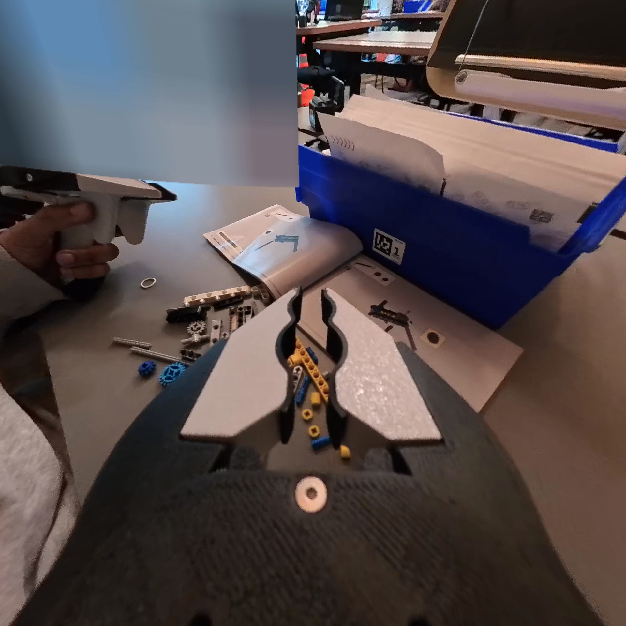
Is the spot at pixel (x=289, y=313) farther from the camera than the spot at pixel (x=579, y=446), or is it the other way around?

The spot at pixel (x=579, y=446)

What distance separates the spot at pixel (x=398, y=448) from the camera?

Around 6.2 cm

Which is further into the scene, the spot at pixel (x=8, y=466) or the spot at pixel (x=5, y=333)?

The spot at pixel (x=5, y=333)

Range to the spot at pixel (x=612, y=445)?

Around 18.0 cm

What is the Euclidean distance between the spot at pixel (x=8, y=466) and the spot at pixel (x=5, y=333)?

Around 17.5 cm

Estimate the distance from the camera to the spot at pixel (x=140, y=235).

Around 27.9 cm

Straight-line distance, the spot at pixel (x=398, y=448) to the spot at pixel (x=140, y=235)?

Around 31.9 cm

